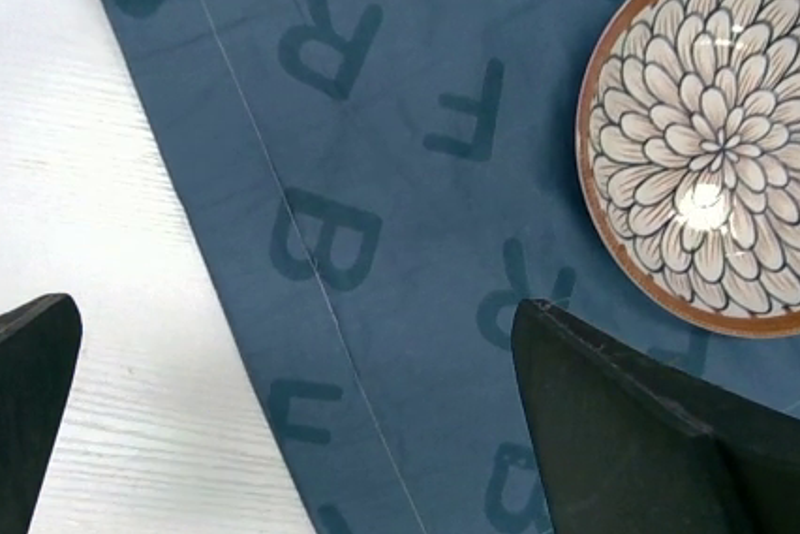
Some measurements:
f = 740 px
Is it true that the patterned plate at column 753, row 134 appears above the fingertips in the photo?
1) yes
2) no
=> 1) yes
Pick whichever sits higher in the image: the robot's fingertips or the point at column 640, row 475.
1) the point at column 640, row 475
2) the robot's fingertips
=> 2) the robot's fingertips
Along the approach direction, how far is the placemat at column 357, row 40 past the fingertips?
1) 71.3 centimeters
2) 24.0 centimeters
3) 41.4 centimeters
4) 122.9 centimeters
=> 2) 24.0 centimeters
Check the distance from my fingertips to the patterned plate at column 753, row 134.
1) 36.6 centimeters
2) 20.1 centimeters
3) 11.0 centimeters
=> 1) 36.6 centimeters
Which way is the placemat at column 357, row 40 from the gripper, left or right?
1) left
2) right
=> 2) right
